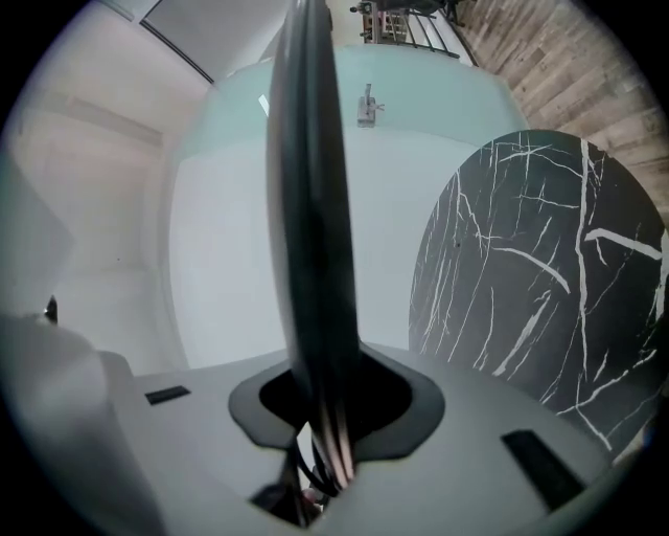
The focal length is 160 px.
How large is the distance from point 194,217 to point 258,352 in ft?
3.35

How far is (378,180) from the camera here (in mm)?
669

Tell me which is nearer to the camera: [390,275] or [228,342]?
[390,275]

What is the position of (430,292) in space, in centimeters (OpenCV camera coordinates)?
(33.4, 9.6, 52.0)

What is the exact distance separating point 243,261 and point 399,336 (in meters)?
0.95

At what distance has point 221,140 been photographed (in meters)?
0.75

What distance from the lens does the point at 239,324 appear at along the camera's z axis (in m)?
0.90

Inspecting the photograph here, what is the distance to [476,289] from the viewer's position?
285 mm

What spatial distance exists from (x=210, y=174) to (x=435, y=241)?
4.367 ft

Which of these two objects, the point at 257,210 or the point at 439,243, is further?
the point at 257,210

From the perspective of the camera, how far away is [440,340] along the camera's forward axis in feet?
1.29

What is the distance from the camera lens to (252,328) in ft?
2.90

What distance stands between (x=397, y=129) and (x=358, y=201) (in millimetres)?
365

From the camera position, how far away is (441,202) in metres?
0.47

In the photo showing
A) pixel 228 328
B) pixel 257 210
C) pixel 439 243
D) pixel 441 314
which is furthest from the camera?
pixel 228 328

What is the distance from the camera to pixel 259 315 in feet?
2.82

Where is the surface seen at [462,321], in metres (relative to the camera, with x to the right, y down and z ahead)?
(0.303, 0.135, 0.313)
